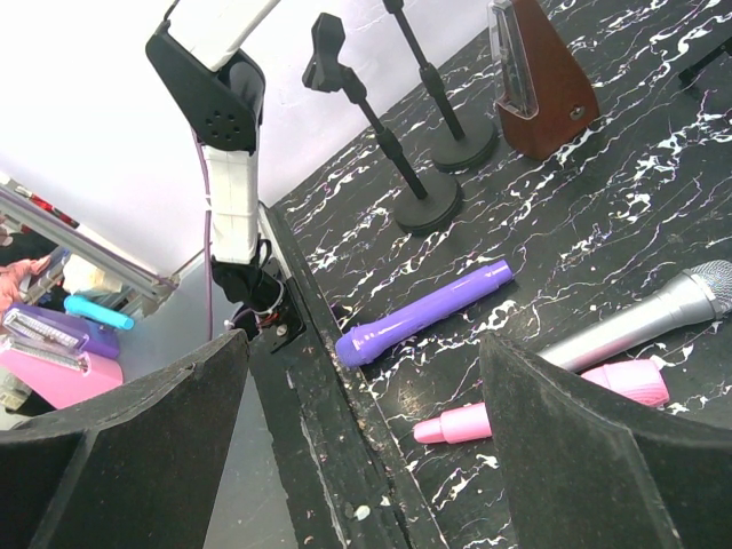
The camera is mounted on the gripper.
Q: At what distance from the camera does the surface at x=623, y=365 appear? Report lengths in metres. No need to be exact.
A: approximately 0.38 metres
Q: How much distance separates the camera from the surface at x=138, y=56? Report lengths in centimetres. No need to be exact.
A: approximately 74 centimetres
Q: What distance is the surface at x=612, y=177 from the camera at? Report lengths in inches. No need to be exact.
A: approximately 21 inches
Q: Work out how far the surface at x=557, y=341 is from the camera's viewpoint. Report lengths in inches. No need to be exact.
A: approximately 18 inches
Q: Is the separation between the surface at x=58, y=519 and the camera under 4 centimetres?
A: no
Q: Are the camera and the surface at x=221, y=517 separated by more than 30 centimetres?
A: yes
